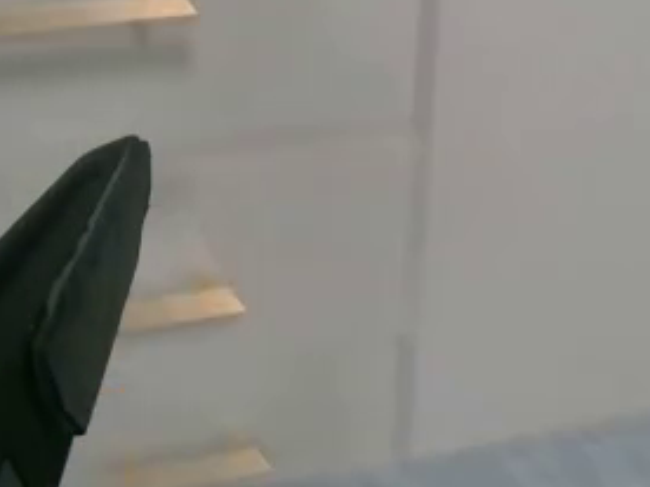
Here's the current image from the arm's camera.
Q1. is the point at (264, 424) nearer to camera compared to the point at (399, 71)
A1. no

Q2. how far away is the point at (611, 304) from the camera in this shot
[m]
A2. 0.725 meters

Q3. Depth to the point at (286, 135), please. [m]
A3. 0.512 meters

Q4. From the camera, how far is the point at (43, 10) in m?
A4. 0.420 meters

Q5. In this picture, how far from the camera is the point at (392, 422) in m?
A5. 0.788 meters

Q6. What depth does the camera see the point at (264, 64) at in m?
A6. 0.471 meters

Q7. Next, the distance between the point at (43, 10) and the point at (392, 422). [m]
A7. 0.527 meters

